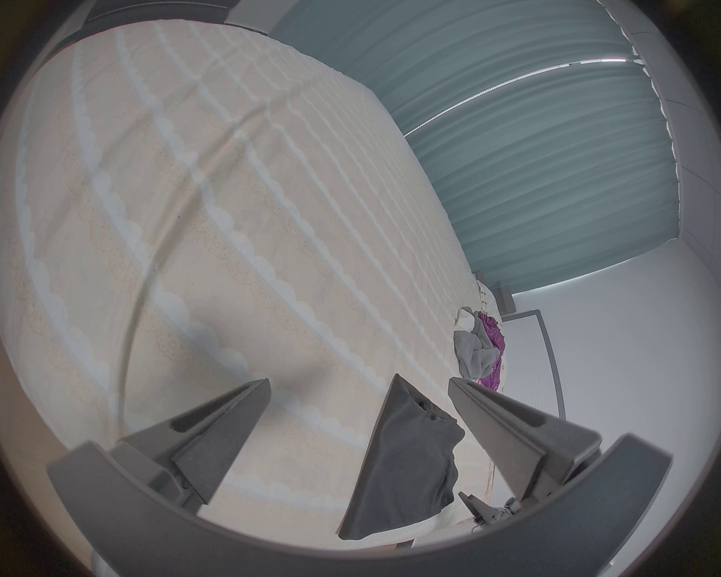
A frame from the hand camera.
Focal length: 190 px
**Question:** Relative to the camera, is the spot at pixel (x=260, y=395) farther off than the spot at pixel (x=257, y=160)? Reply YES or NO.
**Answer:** NO

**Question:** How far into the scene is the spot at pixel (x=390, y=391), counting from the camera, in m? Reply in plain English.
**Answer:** 0.251 meters, roughly.

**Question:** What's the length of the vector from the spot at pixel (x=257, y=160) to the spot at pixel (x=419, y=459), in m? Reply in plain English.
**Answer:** It comes to 0.465 meters.

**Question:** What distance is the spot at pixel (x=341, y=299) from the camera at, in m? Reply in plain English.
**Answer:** Looks like 0.231 meters.

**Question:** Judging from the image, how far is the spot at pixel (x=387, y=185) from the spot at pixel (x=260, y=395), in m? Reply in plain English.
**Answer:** Approximately 0.496 meters.

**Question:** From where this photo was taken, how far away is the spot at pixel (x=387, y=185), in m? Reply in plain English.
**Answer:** I'd say 0.450 meters.

